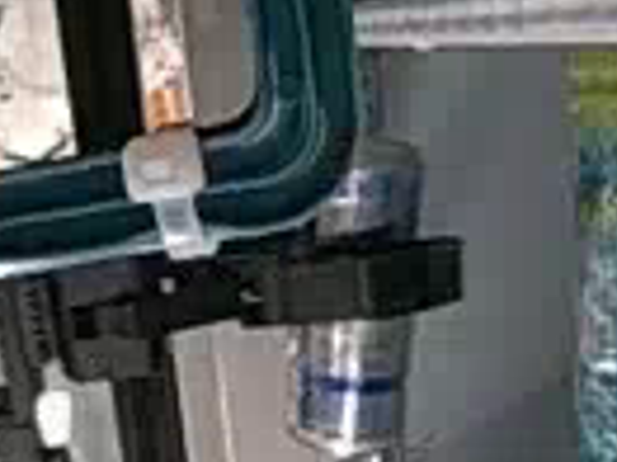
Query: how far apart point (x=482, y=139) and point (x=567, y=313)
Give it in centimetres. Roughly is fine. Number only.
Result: 11
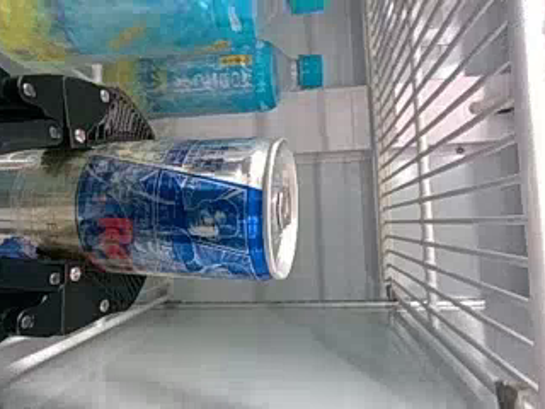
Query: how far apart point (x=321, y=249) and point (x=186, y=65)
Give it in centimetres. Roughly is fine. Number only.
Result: 28
